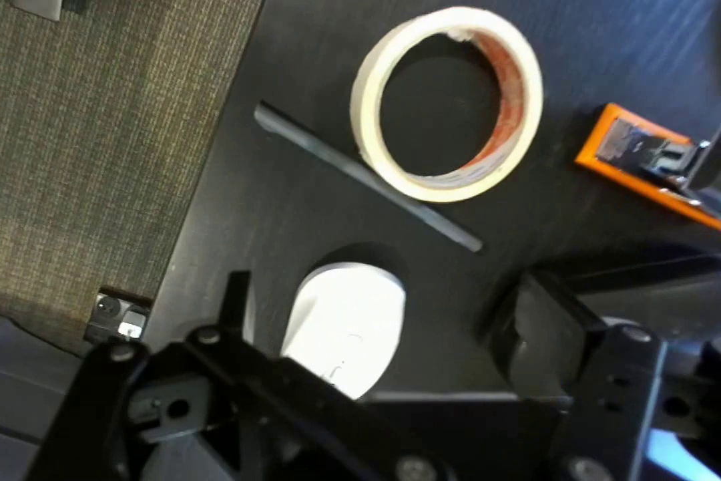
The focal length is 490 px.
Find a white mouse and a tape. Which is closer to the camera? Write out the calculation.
White mouse: pixel (345, 323), depth ≈ 27.4 cm
Tape: pixel (472, 25), depth ≈ 23.0 cm
Comparison: 23.0 < 27.4
Closer: tape
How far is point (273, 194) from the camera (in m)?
0.271
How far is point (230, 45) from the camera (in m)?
0.914
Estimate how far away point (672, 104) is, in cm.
27.6
